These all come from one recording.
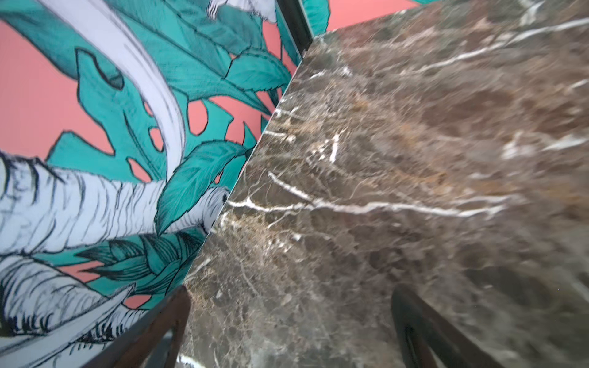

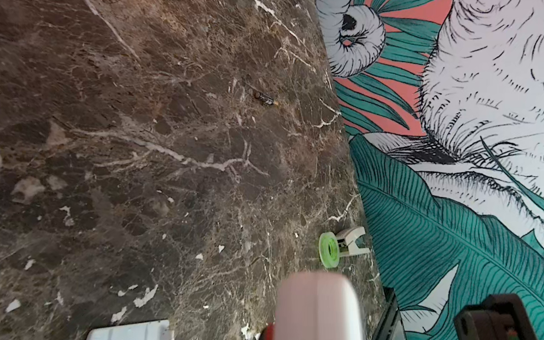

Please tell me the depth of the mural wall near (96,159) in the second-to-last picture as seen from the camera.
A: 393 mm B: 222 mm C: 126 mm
B

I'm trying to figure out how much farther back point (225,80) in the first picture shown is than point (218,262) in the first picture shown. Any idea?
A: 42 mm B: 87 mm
B

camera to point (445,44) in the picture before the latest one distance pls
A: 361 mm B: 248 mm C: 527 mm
B

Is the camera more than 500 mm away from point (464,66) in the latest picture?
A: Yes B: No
A

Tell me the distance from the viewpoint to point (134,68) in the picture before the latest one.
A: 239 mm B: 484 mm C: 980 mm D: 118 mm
A

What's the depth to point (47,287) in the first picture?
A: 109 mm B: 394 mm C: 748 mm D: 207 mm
D

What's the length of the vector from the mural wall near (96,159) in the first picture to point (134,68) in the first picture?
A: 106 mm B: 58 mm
A

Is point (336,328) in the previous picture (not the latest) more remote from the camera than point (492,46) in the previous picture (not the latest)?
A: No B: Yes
A

